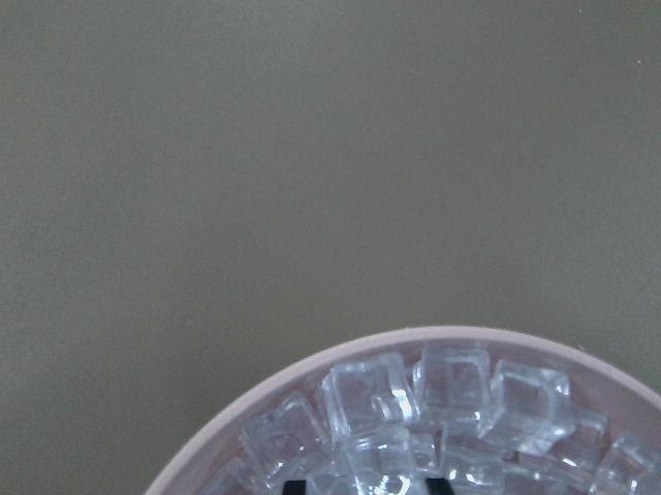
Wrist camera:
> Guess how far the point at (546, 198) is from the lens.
250 mm
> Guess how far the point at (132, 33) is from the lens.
250 mm
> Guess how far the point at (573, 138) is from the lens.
256 mm
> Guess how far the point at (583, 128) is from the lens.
258 mm
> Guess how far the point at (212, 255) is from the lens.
234 mm
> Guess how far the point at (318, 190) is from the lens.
243 mm
